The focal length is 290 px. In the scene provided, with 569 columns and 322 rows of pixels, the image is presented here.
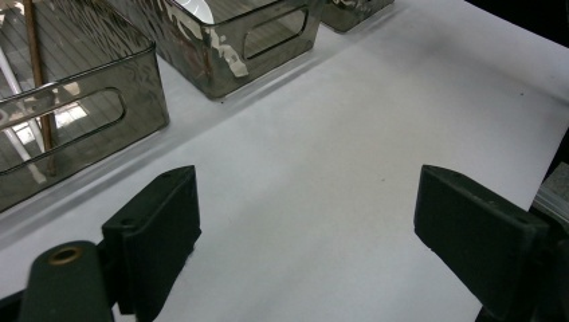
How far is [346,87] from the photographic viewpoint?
1.026 ft

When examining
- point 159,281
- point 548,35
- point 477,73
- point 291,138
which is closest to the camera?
point 159,281

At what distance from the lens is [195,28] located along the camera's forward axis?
220mm

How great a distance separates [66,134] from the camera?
0.227 metres

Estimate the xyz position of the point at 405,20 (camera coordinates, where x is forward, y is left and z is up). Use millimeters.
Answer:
(415, -174, 202)

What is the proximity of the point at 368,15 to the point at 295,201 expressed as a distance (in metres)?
0.301

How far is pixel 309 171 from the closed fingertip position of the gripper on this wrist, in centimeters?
13.2

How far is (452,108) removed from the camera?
0.319 meters

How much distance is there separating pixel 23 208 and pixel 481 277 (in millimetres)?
255

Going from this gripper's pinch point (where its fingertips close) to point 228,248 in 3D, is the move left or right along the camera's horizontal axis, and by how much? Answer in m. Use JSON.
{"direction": "left", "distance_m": 0.048}

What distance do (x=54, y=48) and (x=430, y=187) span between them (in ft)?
1.147

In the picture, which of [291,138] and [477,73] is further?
[477,73]

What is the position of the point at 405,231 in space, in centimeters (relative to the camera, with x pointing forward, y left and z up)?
(22.6, -9.5, -5.4)

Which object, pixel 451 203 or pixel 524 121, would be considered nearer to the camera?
pixel 451 203

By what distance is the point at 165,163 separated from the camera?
230mm

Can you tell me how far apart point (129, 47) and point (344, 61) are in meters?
0.223

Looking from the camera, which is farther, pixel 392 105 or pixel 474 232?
pixel 392 105

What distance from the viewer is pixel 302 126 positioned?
10.71 inches

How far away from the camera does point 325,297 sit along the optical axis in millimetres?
190

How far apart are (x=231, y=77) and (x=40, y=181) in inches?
6.42

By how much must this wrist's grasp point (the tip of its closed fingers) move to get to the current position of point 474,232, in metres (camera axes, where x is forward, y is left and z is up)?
(-0.039, -0.039, -0.011)

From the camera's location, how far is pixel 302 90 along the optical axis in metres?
0.300

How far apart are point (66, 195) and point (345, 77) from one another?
27.7cm

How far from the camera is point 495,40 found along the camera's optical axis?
1.390ft

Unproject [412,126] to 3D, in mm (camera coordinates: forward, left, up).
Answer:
(294, -130, 35)

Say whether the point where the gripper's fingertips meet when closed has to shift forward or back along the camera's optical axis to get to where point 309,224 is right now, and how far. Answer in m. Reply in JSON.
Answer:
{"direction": "forward", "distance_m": 0.104}

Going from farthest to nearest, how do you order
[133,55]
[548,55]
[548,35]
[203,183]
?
[548,35]
[548,55]
[203,183]
[133,55]
